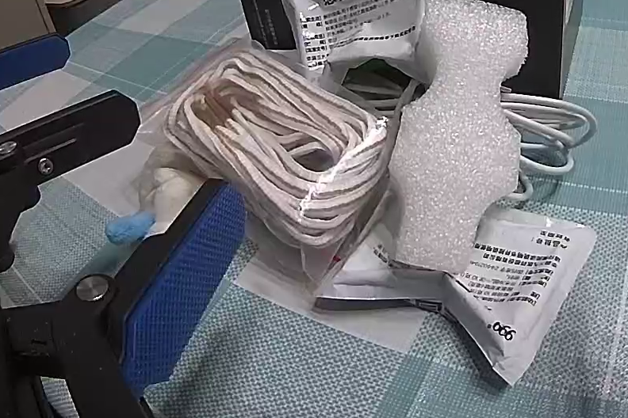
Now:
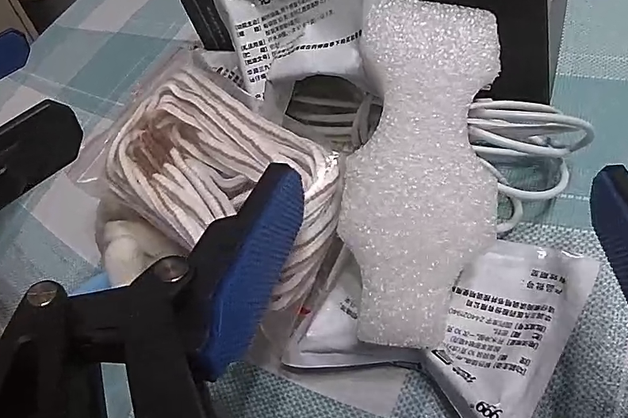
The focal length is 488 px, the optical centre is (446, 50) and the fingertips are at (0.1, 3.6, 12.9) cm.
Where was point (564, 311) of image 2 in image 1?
[569, 262]
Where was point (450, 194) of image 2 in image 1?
[484, 143]
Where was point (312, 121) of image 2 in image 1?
[361, 100]
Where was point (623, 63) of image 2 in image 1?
[621, 90]
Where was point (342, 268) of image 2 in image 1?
[377, 220]
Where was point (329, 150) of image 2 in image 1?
[379, 117]
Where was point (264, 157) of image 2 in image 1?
[322, 118]
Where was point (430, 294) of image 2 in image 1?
[461, 225]
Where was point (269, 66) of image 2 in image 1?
[327, 55]
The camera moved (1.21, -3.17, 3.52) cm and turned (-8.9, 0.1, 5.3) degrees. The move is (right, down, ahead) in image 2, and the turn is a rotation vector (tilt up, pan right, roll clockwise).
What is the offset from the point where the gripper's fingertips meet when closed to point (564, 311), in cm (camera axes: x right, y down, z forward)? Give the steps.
Same point in image 1: (569, 262)
Lens distortion: too large to triangulate
Depth by eye ≈ 12.3 cm
Right of the camera ≈ 3.4 cm
Down from the camera ≈ 7.5 cm
From the fingertips = (right, down, depth) - fingertips = (3.4, 7.5, 12.3) - (0.1, 3.6, 12.9) = (3.3, 3.9, -0.6) cm
If I closed now, would that point be between the fingertips? no
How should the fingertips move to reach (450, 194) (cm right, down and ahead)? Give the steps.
Same point in image 1: (484, 143)
Lens distortion: small
With the camera's turn undone = (484, 143) rotated by (8.9, -0.1, -5.3) degrees = (487, 62)
Shift in y = 62 - 194 = -132 px
Pixels from centre = 62 - 50 = 12 px
Depth = (focal length * move down - pixels from centre * move ahead) / shift = (488 * (-3.17) - 12 * 3.52) / (-132) = (-1546.96 - 42.24) / (-132) = -1589.2 / (-132) = 12.0 cm
Right of the camera ≈ 0.1 cm
Down from the camera ≈ 3.7 cm
From the fingertips = (right, down, depth) - fingertips = (0.1, 3.7, 12.0) - (0.1, 3.6, 12.9) = (0.0, 0.1, -0.9) cm
If I closed now, would that point be between the fingertips? yes
